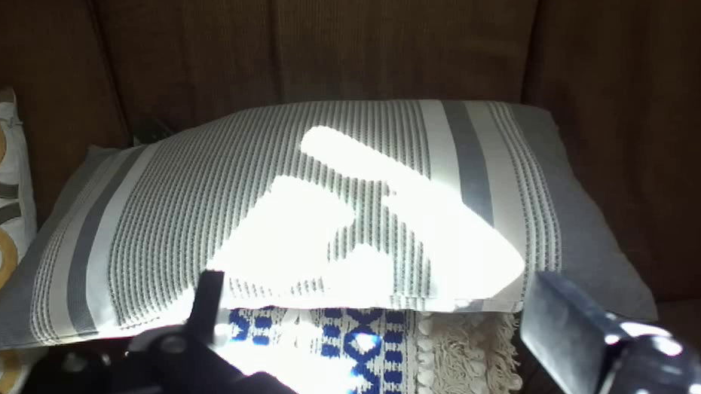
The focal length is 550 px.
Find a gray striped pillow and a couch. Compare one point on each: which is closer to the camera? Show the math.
Gray striped pillow: pixel (398, 204), depth ≈ 48.0 cm
Couch: pixel (606, 42), depth ≈ 61.9 cm
Compare the depths: 48.0 < 61.9
Closer to the camera: gray striped pillow
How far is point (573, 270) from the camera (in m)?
0.429
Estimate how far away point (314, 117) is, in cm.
59.8
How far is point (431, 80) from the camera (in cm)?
66.0
